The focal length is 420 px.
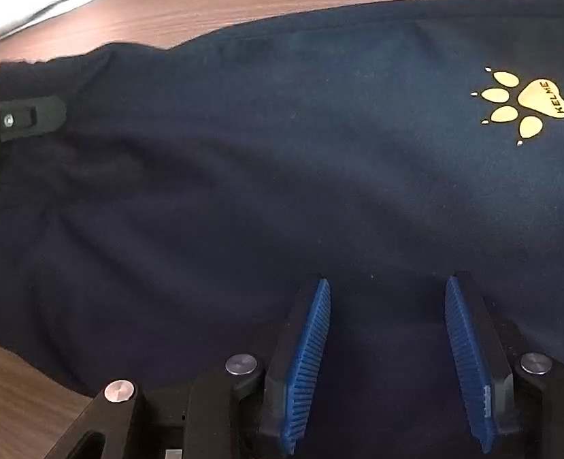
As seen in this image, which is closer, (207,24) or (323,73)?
(323,73)

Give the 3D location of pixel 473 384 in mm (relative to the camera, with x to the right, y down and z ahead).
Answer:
(36, 32, 75)

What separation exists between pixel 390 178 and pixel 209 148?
72 millimetres

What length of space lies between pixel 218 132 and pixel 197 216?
0.121 feet

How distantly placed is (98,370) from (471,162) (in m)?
0.155

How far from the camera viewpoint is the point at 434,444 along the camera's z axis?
0.103 metres

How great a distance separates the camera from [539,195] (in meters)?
0.125

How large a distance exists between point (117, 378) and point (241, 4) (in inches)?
8.93

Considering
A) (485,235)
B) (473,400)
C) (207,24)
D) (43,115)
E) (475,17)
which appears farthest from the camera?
(207,24)

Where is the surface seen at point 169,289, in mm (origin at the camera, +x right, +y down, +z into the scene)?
(-40, 22, 146)

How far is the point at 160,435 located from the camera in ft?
0.247

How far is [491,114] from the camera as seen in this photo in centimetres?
14.4

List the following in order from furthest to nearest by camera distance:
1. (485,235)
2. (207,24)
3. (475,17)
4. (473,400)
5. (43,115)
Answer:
(207,24) → (43,115) → (475,17) → (485,235) → (473,400)

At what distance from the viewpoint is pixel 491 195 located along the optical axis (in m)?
0.130

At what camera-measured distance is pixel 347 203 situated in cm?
14.2

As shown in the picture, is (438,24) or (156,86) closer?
(438,24)

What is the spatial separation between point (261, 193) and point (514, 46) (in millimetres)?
129

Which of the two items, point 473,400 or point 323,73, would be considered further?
point 323,73

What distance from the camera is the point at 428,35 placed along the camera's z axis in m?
0.168

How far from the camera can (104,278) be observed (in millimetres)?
154

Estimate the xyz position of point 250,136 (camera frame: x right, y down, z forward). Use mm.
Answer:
(-13, -36, 165)

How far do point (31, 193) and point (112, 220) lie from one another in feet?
0.198

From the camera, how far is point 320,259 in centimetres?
13.7
